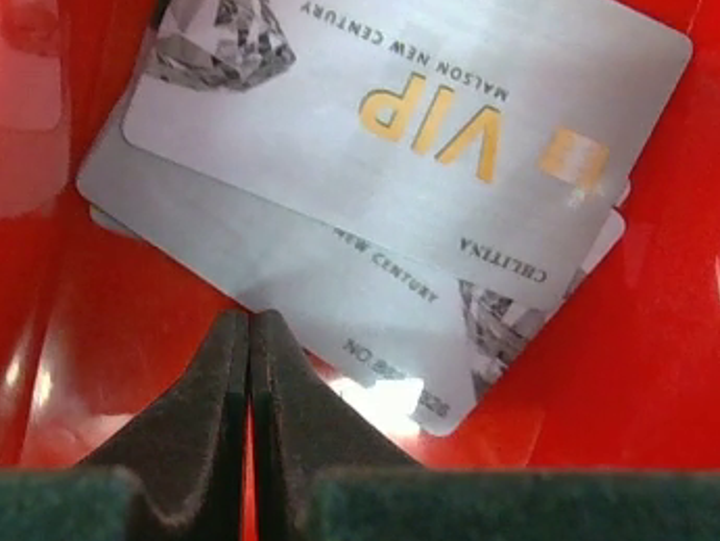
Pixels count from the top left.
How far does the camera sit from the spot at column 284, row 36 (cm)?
Around 13.4 cm.
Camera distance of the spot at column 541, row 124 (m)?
0.143 m.
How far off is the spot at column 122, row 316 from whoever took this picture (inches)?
5.8 in, roughly.
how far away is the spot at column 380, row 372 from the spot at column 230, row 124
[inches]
They're about 2.1 in apart.
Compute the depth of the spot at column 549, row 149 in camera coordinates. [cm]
14.4 cm or so.
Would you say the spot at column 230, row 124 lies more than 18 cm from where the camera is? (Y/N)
N
